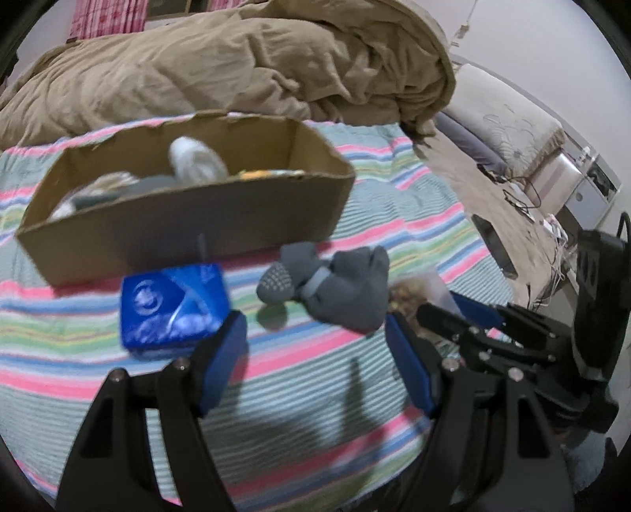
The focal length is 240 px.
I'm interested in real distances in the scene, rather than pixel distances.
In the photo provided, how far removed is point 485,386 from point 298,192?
14.7cm

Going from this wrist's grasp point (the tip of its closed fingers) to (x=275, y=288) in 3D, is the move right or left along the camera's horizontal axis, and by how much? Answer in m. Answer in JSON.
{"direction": "left", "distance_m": 0.023}

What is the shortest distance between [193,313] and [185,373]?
6.3 cm

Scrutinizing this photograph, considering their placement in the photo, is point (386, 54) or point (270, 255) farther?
point (386, 54)

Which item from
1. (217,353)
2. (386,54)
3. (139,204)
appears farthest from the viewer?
(386,54)

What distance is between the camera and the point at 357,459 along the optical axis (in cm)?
13.0

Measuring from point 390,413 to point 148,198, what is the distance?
0.721 ft

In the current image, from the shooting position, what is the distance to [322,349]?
6.35 inches

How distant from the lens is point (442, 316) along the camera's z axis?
0.145 meters

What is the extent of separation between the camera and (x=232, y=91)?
298mm

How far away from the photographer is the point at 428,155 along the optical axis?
63.0cm

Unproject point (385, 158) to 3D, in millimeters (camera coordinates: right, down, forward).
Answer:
(127, -173, 396)

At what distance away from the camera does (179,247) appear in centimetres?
14.4

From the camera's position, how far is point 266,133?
226mm

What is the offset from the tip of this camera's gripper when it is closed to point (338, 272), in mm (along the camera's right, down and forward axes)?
(18, -22, 40)

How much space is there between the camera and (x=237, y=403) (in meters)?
0.122

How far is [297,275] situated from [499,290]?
273 millimetres

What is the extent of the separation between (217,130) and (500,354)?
28.6 centimetres

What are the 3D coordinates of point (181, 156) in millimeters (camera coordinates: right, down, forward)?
(-100, -74, 152)

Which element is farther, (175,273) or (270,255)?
(270,255)

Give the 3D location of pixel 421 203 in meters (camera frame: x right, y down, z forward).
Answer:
(0.161, -0.076, 0.331)

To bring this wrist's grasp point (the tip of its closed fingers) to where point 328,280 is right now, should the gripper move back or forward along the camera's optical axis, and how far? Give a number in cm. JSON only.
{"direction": "forward", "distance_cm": 3.6}

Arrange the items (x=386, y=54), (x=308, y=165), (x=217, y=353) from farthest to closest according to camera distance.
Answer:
(x=386, y=54), (x=308, y=165), (x=217, y=353)

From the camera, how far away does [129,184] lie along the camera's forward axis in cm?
14.7

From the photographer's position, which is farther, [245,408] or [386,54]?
[386,54]

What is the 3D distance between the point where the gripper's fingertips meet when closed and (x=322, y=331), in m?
0.044

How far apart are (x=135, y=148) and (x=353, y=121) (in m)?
0.418
